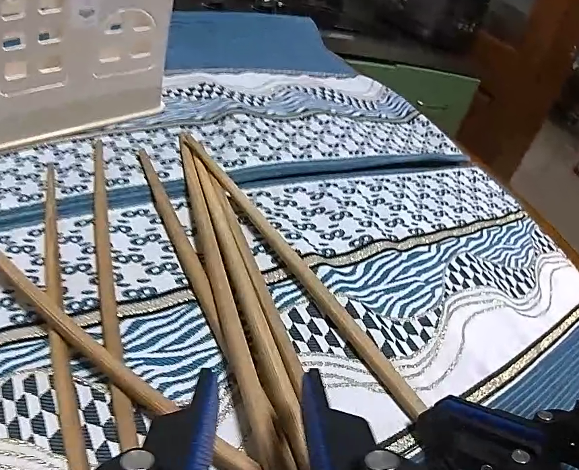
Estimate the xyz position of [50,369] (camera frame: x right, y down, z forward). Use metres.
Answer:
(-0.091, 0.050, 0.134)

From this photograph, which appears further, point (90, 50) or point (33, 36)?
point (90, 50)

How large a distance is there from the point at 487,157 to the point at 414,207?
3.569 feet

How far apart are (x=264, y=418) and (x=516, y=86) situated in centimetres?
124.9

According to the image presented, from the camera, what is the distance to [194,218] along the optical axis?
21.3 centimetres

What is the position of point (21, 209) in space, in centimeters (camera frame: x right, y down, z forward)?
(-13.8, -1.6, 18.4)

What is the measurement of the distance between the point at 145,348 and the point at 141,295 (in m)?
0.027

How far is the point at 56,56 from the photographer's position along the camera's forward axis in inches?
8.09

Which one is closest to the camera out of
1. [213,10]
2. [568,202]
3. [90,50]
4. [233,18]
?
[90,50]

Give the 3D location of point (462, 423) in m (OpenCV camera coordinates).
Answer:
(0.067, 0.070, 0.136)

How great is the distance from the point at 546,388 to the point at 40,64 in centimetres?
35.1

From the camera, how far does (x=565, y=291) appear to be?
0.880 ft

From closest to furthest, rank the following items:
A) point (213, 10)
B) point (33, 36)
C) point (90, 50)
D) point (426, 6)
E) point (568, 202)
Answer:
1. point (33, 36)
2. point (90, 50)
3. point (213, 10)
4. point (426, 6)
5. point (568, 202)

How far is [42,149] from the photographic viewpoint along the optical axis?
0.739ft

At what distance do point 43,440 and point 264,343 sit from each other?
3.69 inches

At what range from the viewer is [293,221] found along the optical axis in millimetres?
236

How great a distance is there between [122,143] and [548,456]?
274 millimetres

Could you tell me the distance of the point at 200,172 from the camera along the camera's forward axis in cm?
23.7

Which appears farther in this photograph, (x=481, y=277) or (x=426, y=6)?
(x=426, y=6)

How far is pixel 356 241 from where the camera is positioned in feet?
0.769

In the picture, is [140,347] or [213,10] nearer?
[140,347]

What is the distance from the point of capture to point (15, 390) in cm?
12.2

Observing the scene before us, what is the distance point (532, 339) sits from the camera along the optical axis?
218 mm
